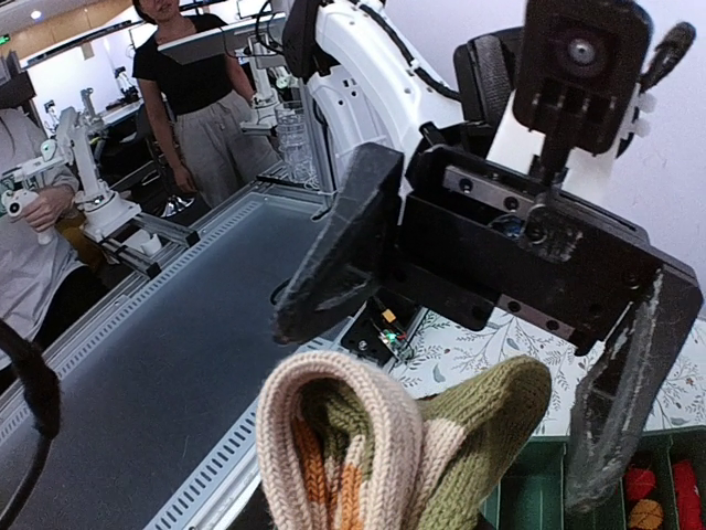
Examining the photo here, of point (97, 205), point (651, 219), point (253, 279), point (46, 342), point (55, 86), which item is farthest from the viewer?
point (55, 86)

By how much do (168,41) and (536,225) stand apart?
4.705 ft

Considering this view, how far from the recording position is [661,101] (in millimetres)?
350

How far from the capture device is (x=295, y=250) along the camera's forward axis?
27.08 inches

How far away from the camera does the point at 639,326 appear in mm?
94

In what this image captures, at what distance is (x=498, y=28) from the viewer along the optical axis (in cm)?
42.4

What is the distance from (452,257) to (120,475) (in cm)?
48.3

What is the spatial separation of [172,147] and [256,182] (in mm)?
666

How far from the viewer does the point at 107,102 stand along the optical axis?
2.791m

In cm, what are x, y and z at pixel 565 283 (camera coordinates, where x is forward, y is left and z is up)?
(13.1, -8.2, -0.8)

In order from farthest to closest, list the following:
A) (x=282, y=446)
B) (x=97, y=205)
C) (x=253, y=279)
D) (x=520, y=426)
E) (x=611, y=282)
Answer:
1. (x=97, y=205)
2. (x=253, y=279)
3. (x=611, y=282)
4. (x=520, y=426)
5. (x=282, y=446)

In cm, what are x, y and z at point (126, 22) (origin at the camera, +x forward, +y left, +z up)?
(264.3, 219.8, 230.6)

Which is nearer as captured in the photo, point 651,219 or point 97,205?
point 651,219

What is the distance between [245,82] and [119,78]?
101.33 inches

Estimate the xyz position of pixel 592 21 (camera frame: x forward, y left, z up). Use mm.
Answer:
(71, -62, 63)

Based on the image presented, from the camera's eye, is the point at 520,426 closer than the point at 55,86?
Yes

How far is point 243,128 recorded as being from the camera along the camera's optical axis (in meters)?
1.290

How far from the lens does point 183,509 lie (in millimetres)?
334

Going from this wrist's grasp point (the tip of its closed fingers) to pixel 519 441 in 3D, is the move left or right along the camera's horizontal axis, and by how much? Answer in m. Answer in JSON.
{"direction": "right", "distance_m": 0.044}

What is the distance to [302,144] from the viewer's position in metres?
0.839

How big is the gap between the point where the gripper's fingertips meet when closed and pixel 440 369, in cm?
38.3

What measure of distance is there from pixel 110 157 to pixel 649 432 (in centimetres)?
336.6

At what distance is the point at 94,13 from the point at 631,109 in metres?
4.240

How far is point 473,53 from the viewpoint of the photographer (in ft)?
0.583

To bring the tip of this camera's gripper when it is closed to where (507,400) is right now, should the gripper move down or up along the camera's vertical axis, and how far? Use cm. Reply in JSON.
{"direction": "up", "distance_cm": 1.9}

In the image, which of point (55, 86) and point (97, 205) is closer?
point (97, 205)

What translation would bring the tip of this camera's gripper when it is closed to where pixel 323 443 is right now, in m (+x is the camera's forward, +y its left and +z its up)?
(-0.022, 0.008, 0.015)
